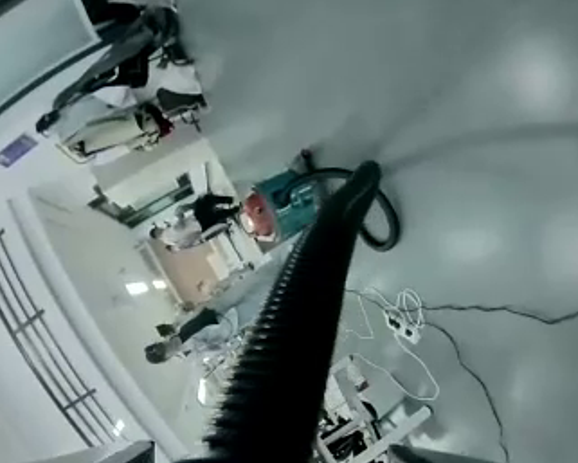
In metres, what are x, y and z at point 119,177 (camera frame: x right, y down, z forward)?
(-2.438, -0.915, 3.726)

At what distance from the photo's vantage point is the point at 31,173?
275.6 cm

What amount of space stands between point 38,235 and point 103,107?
1935 millimetres

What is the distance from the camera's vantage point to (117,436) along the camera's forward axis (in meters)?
2.742

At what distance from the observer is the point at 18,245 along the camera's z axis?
8.908 ft

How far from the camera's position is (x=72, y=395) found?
2.700m

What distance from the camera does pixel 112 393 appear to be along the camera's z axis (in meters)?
2.656

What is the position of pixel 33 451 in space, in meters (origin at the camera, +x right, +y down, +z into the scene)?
(-4.176, 3.176, 2.315)

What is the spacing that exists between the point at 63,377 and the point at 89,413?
0.651m

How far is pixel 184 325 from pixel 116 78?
2399mm

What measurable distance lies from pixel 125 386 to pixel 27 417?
6.614ft

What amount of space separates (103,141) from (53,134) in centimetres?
55.9

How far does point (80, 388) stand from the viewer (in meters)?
2.756

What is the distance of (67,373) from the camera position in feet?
9.026

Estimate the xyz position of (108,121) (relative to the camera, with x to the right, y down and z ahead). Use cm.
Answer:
(-175.0, -120.8, 249.3)

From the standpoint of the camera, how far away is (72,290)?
2.855m

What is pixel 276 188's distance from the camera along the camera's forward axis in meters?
1.471
